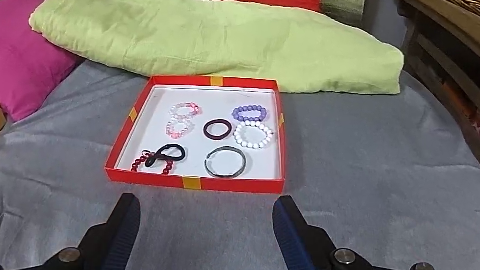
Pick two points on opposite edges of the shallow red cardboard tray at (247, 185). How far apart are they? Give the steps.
True size ≈ 28.3 cm
Edges: (121, 128), (284, 136)
Apparent size = sqrt((284 - 121)^2 + (136 - 128)^2) = 163 px
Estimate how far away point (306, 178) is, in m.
0.411
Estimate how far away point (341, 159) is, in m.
0.439
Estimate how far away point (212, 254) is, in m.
0.329
